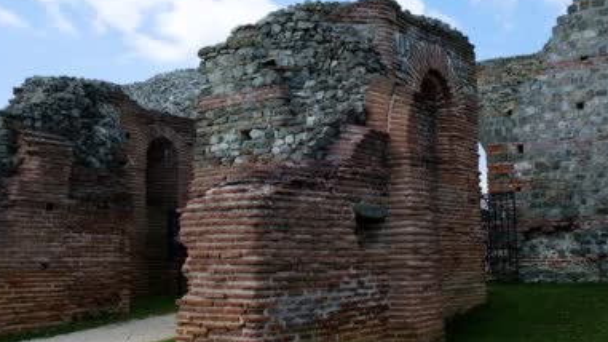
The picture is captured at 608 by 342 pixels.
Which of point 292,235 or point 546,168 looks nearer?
point 292,235

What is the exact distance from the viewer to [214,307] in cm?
755

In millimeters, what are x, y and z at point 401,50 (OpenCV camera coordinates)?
(1209, -1497, 9856)

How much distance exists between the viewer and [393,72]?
9552 mm

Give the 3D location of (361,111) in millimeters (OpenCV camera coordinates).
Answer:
(648, -675, 8979)

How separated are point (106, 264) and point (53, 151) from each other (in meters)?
2.06

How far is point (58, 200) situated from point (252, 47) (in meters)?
4.97

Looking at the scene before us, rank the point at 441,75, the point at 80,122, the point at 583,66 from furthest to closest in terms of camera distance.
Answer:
the point at 583,66 → the point at 80,122 → the point at 441,75

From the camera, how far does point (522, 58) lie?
1823 centimetres

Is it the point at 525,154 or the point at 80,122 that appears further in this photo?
the point at 525,154

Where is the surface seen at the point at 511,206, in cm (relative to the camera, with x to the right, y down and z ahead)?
(454, 78, 1748)

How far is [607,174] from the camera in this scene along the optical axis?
53.6 feet

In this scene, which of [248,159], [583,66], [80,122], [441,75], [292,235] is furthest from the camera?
[583,66]

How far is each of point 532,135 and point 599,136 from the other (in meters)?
1.43

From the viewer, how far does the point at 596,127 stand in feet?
54.3

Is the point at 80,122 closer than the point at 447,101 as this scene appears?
No

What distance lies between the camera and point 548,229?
55.5 ft

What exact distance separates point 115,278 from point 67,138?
8.04ft

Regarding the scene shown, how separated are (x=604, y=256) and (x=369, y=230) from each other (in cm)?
935

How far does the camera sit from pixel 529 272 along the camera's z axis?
17.1 m

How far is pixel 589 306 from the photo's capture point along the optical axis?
1175 centimetres

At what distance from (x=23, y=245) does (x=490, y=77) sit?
1134 centimetres

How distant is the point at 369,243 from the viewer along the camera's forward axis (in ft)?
28.4
